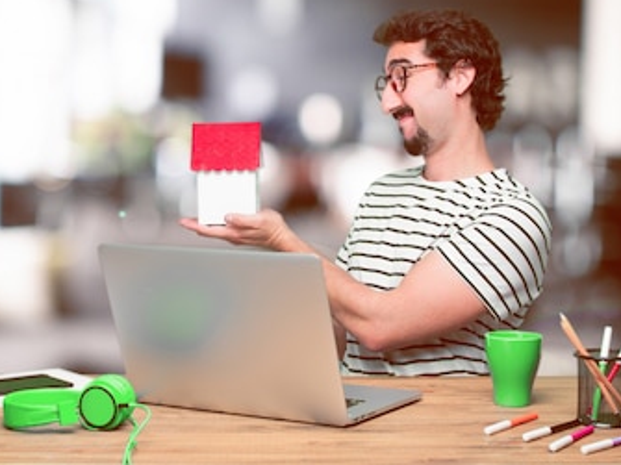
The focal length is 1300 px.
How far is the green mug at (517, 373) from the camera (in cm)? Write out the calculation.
Edge pixels: (513, 330), (513, 407)
Real span parallel to the image plane ≈ 10.1 cm
Span in pixels = 407 - 330 = 77 px
Depth = focal length * real span / span in pixels = 1300 * 10.1 / 77 = 170.5 cm
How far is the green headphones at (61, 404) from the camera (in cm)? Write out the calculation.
Edge pixels: (2, 419), (137, 397)
Real span parallel to the image plane ≈ 16.5 cm
Span in pixels = sqrt((137 - 2)^2 + (419 - 397)^2) = 137 px
Depth = focal length * real span / span in pixels = 1300 * 16.5 / 137 = 156.6 cm
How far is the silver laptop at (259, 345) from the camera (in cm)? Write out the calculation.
Edge pixels: (121, 359), (418, 392)
Real span parallel to the image plane ≈ 36.8 cm
Span in pixels = sqrt((418 - 121)^2 + (392 - 359)^2) = 299 px
Depth = focal length * real span / span in pixels = 1300 * 36.8 / 299 = 160.0 cm
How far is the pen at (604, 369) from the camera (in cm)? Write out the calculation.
Edge pixels: (610, 325), (593, 422)
Real span parallel to the image plane ≈ 11.9 cm
Span in pixels = sqrt((610 - 593)^2 + (422 - 325)^2) = 98 px
Depth = focal length * real span / span in pixels = 1300 * 11.9 / 98 = 157.9 cm
